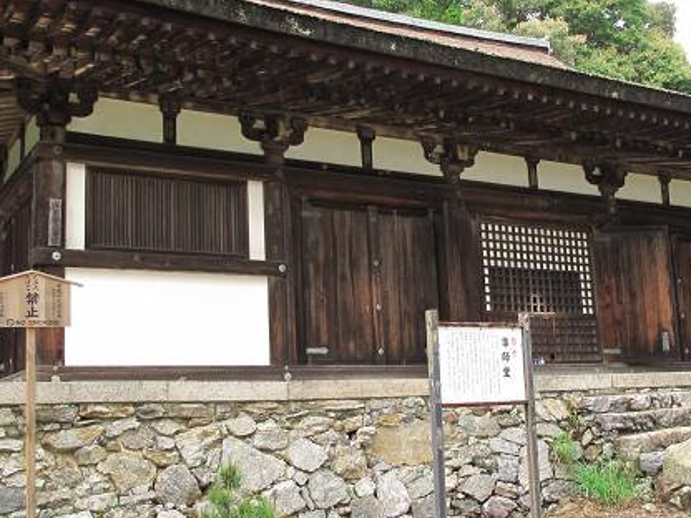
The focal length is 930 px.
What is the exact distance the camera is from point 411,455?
7856mm

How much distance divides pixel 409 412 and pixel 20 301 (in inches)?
130

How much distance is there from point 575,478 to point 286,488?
272 centimetres

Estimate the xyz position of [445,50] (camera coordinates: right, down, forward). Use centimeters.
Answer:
(84, -174, 774)

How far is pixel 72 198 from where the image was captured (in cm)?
752

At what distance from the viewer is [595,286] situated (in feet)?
33.8

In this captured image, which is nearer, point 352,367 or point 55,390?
point 55,390

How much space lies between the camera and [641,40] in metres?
32.2

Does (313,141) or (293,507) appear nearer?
(293,507)

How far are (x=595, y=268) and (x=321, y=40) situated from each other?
15.7 feet

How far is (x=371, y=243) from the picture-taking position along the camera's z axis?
9207 mm

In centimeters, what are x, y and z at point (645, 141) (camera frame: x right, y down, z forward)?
(329, -128, 1012)

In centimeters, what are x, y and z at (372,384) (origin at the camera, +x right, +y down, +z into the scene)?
(23, 105, 783)

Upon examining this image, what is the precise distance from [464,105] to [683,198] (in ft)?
13.5

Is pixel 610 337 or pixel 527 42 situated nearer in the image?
pixel 610 337

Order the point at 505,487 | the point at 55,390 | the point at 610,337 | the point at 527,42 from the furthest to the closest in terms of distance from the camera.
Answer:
the point at 527,42 → the point at 610,337 → the point at 505,487 → the point at 55,390

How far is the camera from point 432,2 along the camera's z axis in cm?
3092

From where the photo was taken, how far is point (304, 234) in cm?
882

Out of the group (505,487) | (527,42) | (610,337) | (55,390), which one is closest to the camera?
(55,390)

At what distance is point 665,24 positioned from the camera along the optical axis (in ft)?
148

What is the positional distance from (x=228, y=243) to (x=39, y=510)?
8.76 feet

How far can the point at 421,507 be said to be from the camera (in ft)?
25.2

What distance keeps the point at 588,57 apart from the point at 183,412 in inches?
1050
